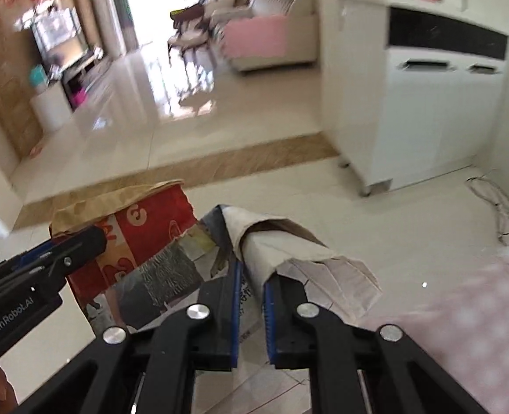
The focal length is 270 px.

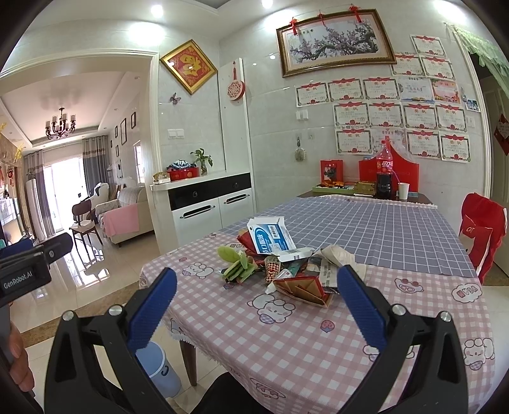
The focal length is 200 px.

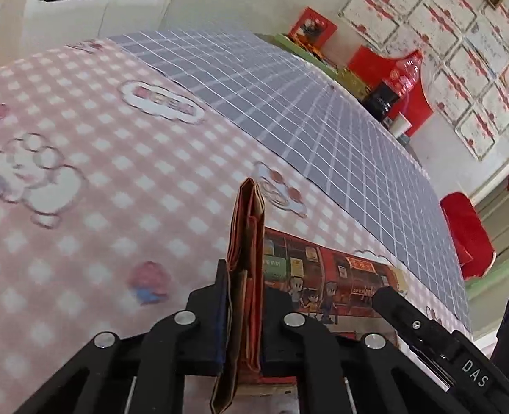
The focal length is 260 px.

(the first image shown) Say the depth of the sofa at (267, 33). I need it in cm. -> 207.1 cm
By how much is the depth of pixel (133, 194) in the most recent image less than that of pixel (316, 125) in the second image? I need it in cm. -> 122.7 cm
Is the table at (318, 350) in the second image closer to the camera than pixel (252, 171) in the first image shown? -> Yes
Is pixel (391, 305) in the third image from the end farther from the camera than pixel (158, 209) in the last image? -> Yes
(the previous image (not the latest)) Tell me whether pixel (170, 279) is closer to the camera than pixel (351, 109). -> Yes
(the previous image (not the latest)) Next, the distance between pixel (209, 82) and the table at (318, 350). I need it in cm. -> 226.3 cm
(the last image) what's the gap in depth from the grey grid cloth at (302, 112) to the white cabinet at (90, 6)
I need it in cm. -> 23.9 cm
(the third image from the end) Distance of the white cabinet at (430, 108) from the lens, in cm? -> 87.4 cm
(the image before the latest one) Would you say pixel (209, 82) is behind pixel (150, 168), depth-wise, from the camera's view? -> Yes
